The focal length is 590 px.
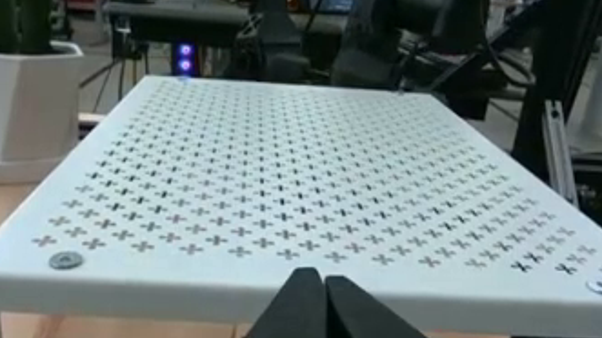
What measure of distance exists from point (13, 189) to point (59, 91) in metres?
0.119

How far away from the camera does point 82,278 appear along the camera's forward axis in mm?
174

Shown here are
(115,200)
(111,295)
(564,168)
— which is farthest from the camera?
(564,168)

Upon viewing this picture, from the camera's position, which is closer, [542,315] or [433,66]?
[542,315]

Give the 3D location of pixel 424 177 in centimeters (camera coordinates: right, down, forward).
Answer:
(5.8, 0.4, 28.1)

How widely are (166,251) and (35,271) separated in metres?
0.042

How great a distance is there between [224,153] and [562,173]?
1.839 ft

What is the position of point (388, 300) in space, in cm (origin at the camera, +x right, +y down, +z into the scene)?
(2.7, 4.2, 18.5)

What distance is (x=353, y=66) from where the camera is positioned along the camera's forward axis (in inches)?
23.36

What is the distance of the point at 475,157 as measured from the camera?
1.022ft

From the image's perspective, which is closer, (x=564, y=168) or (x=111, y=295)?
(x=111, y=295)

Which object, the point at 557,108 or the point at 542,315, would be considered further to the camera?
the point at 557,108

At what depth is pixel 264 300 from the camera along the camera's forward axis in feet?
0.598

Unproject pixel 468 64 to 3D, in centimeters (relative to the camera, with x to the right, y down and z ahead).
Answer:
(21.5, -13.4, 77.8)

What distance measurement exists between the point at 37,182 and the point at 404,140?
462 mm

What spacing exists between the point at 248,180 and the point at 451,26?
35.6cm

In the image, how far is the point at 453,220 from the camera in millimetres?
237

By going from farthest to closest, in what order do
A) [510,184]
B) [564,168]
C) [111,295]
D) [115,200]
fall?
1. [564,168]
2. [510,184]
3. [115,200]
4. [111,295]

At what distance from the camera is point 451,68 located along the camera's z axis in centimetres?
77.7

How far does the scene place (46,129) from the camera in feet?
2.078

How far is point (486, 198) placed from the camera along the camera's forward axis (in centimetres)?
25.9

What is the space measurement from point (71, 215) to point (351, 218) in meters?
0.106

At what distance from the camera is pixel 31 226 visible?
0.201 meters
